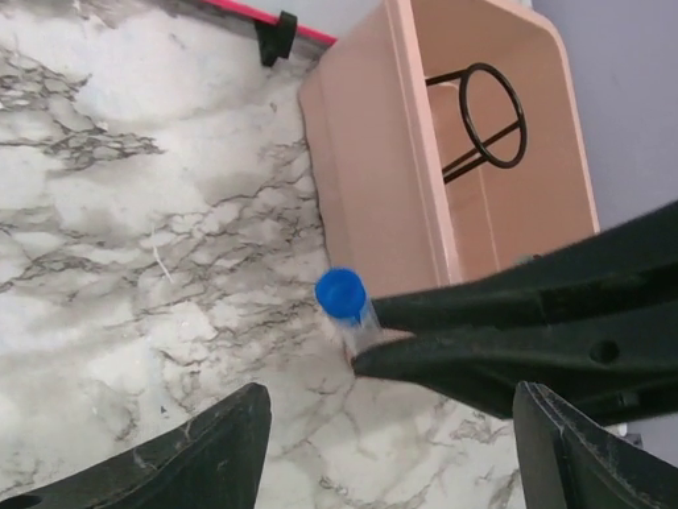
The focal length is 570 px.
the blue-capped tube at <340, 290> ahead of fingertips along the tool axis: 0.027 m
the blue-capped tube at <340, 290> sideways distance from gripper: left: 0.015 m
